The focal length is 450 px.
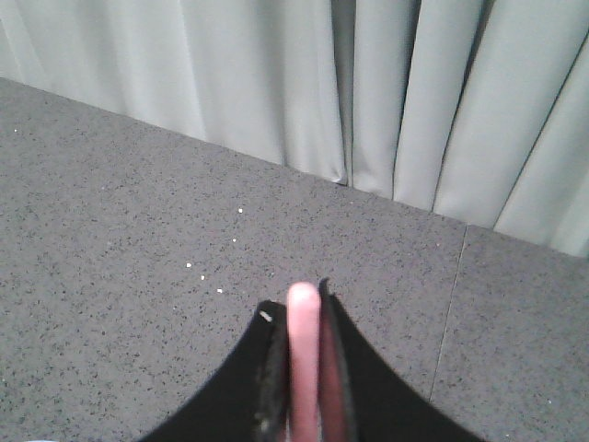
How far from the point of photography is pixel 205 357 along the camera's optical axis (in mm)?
383

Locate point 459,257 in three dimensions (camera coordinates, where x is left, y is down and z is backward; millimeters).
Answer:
(-182, 51, -491)

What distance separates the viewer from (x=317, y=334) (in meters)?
0.10

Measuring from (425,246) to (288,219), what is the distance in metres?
0.15

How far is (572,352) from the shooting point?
41.1 centimetres

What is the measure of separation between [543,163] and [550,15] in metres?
0.14

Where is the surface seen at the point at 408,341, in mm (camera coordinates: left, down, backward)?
(-105, 117, -409)

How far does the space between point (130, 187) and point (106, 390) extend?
25.5 cm

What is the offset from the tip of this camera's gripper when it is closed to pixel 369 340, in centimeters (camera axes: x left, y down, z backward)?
(-6.7, 8.4, -29.0)

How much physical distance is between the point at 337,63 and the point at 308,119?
0.283 ft

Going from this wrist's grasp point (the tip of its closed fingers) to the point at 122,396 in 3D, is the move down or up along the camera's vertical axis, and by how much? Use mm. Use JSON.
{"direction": "down", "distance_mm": 112}

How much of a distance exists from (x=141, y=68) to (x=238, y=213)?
0.25 metres

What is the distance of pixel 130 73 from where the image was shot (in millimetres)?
612

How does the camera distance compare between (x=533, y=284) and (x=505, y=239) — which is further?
(x=505, y=239)

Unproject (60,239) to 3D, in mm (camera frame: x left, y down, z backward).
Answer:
(239, 31, -473)

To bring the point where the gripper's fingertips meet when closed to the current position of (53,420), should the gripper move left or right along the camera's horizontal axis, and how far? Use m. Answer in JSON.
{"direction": "left", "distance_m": 0.179}

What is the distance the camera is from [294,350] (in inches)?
3.93

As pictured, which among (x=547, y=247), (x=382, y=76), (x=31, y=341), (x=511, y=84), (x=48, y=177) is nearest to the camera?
(x=31, y=341)

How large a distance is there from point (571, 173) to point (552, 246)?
96 mm

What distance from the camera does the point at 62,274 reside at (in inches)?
17.29

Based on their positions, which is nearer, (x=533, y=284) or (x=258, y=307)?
(x=258, y=307)

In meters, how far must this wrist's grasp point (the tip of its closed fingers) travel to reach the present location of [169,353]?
0.30

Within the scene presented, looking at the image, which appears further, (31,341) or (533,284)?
(533,284)

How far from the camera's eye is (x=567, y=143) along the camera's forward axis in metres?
0.43

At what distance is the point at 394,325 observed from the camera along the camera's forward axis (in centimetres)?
42.0

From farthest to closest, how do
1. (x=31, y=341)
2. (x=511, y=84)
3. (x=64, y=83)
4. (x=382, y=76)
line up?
(x=64, y=83), (x=382, y=76), (x=511, y=84), (x=31, y=341)

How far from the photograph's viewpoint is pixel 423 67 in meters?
0.44
